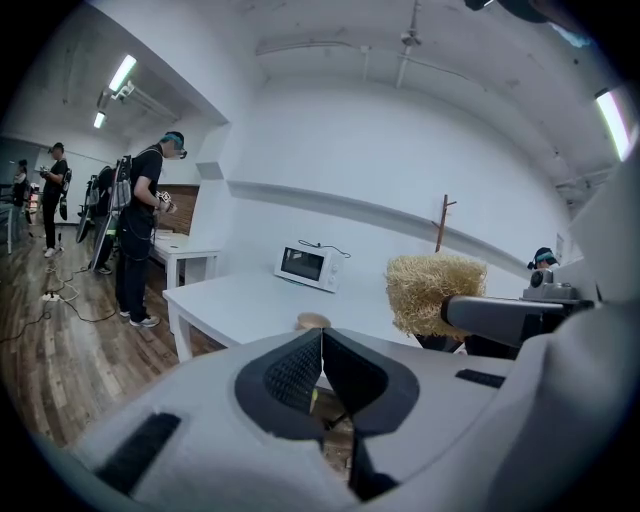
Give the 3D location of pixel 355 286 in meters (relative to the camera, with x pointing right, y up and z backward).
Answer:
(0.329, -0.290, -1.362)

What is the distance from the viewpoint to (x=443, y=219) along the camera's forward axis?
1.036 m

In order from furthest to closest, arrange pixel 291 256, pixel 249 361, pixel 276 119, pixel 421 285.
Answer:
pixel 276 119
pixel 291 256
pixel 421 285
pixel 249 361

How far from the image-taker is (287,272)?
96.3cm

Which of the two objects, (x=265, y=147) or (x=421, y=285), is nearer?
(x=421, y=285)

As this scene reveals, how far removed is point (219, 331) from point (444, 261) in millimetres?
504

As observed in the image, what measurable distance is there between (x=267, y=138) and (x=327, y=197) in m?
0.929

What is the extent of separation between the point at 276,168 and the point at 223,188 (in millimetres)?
650

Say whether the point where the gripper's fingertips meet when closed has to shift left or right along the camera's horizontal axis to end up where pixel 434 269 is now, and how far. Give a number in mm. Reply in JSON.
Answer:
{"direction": "right", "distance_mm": 99}

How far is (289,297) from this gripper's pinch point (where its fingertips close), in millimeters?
646

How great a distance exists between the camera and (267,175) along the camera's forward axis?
4.341 ft

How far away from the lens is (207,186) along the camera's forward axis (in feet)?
4.619

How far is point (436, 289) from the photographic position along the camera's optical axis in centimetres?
11.7

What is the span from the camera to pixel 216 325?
1.199 feet

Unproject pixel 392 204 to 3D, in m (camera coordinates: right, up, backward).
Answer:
(0.610, 0.429, -1.164)

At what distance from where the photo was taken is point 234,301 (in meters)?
0.529

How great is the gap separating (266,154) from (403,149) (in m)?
1.332

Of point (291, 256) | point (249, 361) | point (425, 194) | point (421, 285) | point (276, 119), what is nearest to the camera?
point (249, 361)

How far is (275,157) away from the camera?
1.304 m

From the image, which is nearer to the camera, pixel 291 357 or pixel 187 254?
pixel 291 357

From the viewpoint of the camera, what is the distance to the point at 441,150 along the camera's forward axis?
106.8 cm

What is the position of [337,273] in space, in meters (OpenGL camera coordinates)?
(0.106, -0.111, -0.907)

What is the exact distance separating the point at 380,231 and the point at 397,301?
131.1 centimetres

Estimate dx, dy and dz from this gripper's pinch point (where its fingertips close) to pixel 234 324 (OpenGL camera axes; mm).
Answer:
(-269, -158, -291)

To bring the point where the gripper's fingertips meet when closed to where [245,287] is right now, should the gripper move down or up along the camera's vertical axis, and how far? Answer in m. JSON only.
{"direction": "down", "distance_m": 0.105}

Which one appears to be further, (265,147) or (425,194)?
(265,147)

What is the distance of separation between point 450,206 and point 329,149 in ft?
4.040
